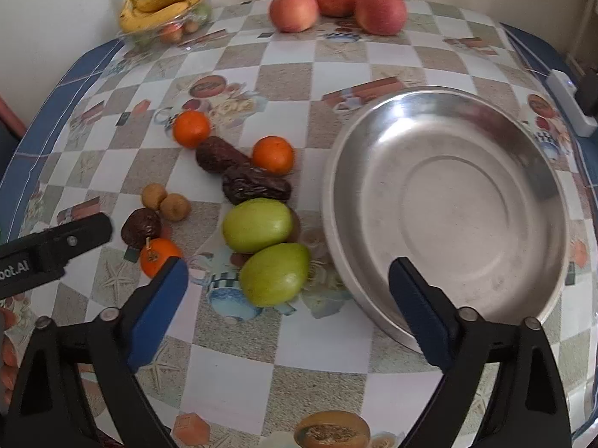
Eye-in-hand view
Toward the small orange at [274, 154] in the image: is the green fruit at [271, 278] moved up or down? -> Up
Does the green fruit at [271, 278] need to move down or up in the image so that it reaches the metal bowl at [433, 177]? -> Up
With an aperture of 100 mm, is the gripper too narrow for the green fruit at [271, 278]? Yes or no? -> No
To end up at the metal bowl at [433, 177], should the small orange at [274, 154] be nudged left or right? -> Right
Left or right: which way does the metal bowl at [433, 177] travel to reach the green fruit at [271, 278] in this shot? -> Left
